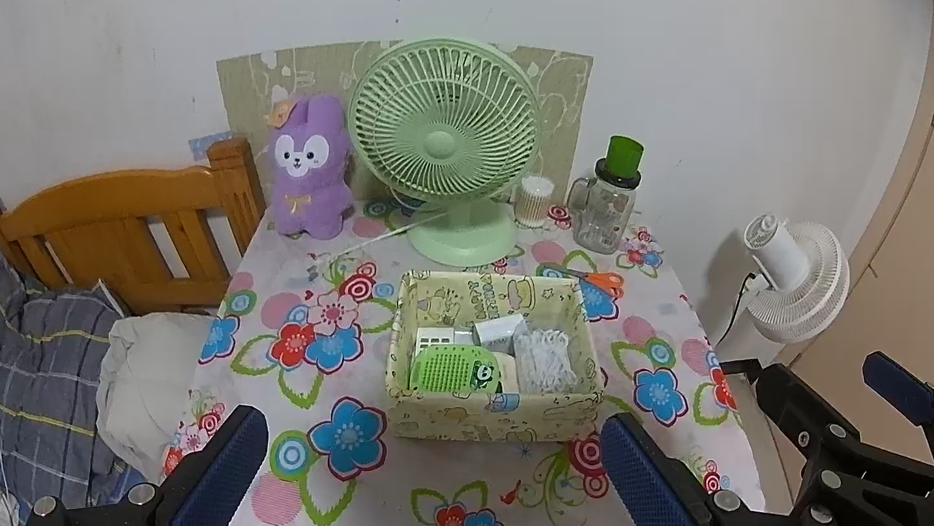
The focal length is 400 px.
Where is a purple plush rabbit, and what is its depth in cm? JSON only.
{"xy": [312, 196], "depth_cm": 57.5}
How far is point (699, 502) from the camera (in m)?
0.063
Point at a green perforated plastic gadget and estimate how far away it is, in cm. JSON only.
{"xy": [442, 367], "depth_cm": 41.2}
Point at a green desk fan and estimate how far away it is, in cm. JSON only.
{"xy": [442, 119], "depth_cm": 38.1}
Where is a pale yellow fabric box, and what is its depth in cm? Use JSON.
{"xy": [431, 299], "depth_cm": 45.2}
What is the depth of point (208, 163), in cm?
61.5
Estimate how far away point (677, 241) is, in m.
0.771
